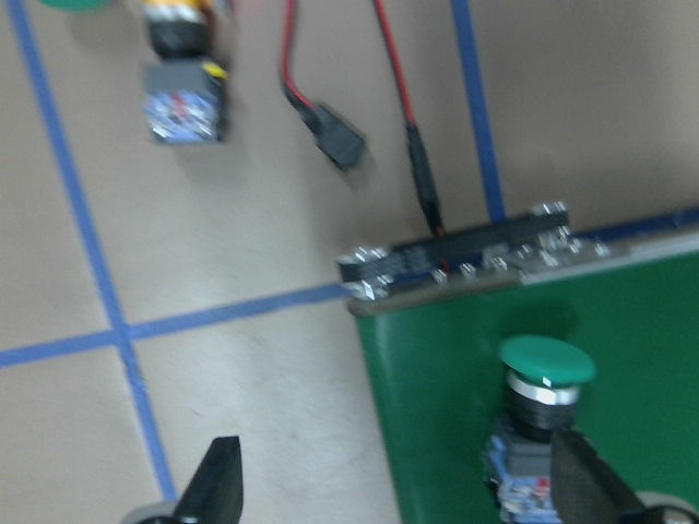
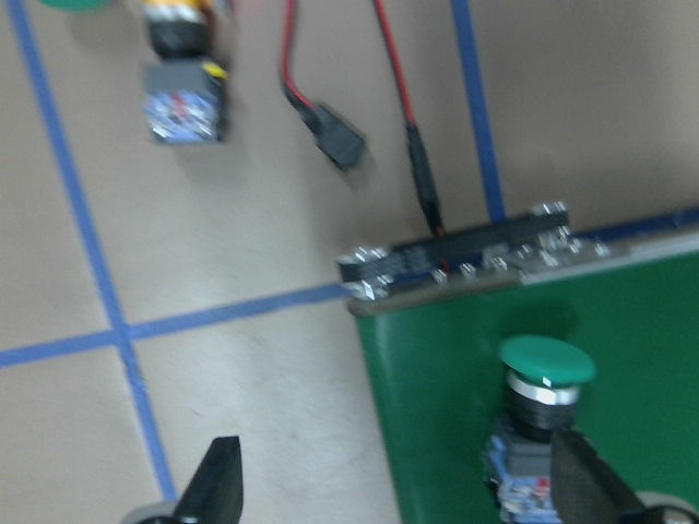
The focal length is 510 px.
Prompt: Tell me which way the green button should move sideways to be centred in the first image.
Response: Left

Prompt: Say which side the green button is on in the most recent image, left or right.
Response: Right

